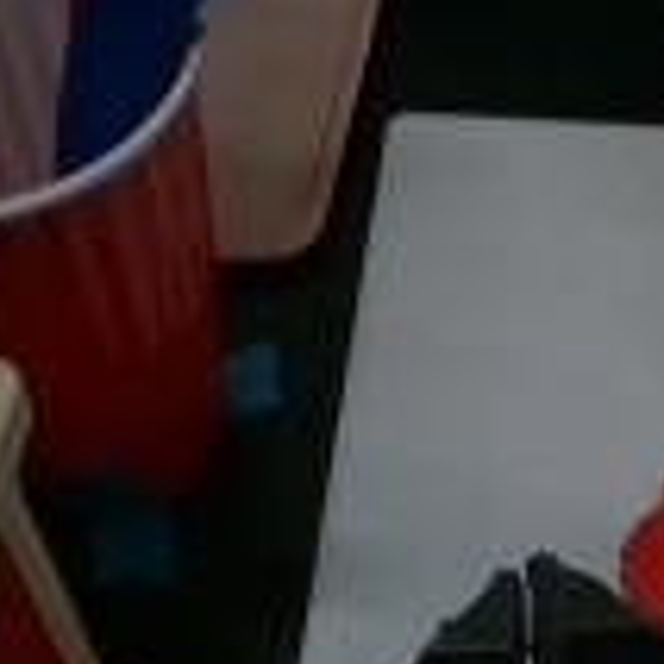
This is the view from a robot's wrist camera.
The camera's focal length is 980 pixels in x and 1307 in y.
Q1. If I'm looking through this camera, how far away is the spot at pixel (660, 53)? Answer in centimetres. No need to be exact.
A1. 42 centimetres

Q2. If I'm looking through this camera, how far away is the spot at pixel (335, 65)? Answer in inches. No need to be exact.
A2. 17 inches

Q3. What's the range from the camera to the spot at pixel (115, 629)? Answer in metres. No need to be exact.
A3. 0.30 metres

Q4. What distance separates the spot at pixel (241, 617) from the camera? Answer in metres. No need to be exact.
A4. 0.30 metres

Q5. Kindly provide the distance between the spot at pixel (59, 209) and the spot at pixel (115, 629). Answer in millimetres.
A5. 106 millimetres

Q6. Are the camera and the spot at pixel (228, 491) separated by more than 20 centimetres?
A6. yes

